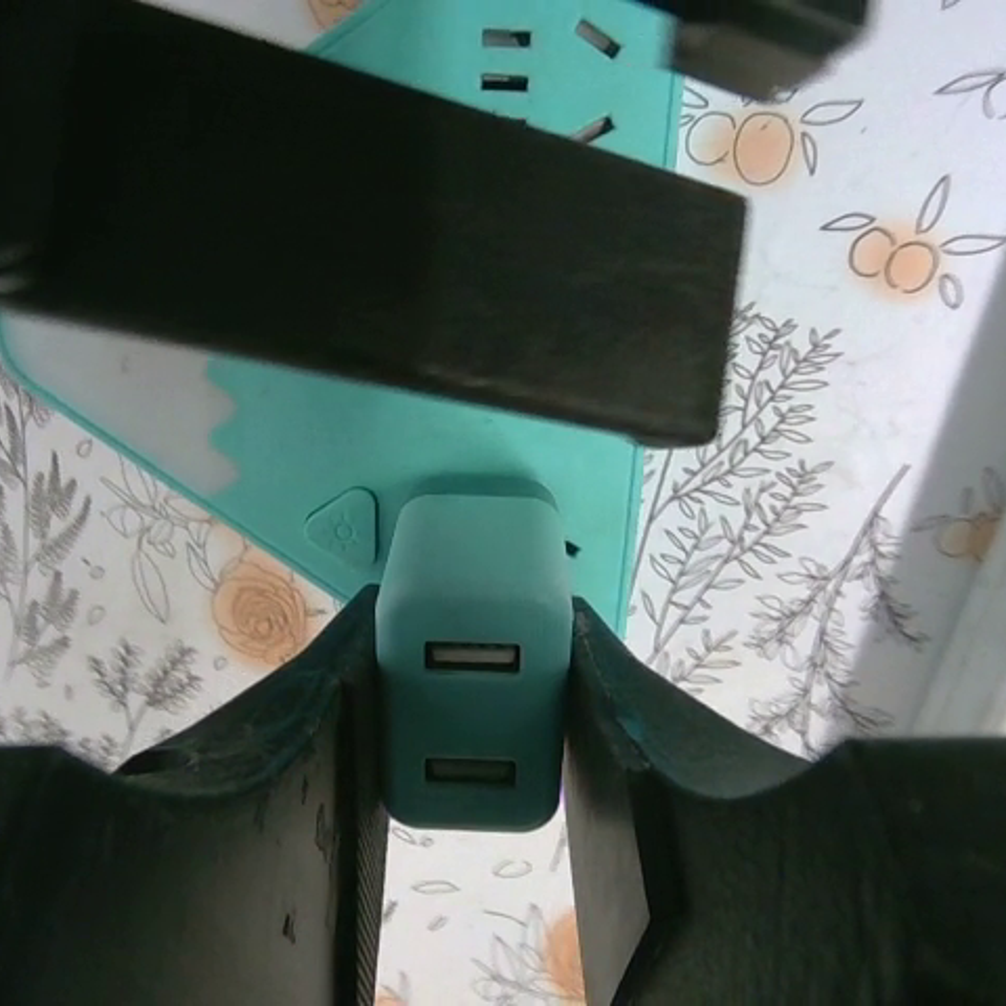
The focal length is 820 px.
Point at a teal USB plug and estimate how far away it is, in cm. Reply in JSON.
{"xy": [472, 598], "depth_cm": 10.7}
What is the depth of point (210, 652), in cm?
22.1
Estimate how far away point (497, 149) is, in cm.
6.3
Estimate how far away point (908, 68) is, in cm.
14.8
